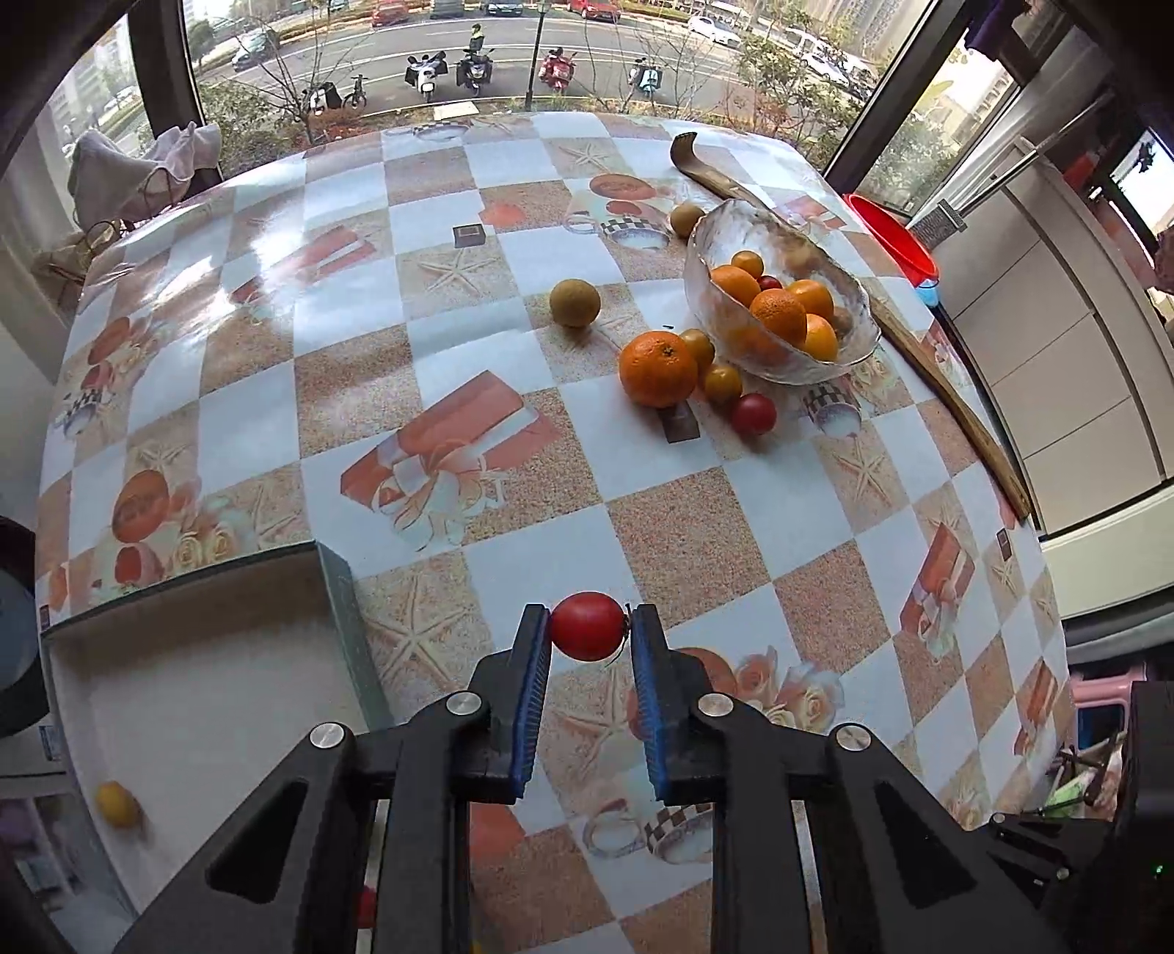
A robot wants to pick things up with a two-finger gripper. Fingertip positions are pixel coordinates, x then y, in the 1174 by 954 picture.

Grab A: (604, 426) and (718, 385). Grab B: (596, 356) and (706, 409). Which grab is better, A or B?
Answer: B

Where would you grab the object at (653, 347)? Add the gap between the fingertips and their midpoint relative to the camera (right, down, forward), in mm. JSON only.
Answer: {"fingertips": [[597, 354], [704, 412]], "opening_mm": 62, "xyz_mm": [30, -60, 222]}

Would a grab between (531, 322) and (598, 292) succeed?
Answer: Yes

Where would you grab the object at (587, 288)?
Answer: [[520, 306], [621, 318]]

